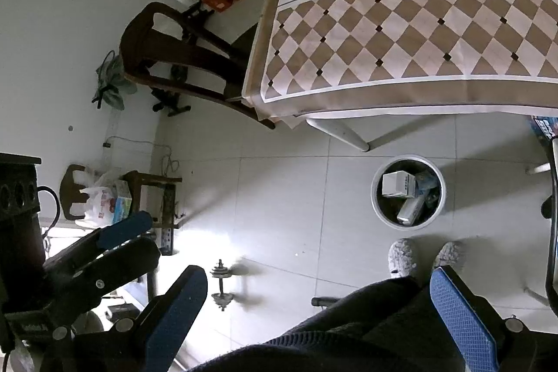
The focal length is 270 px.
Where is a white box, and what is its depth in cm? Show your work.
Pixel: (398, 184)
Opposite edges: (398, 170), (398, 197)
Apparent span = 197 - 170 = 27 px
Physical span ≈ 8.6 cm
Distance = focal length * physical span / apparent span = 270 * 8.6 / 27 = 86.0 cm
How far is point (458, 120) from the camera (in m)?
1.010
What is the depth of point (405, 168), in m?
0.932
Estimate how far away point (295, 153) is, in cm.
139.4
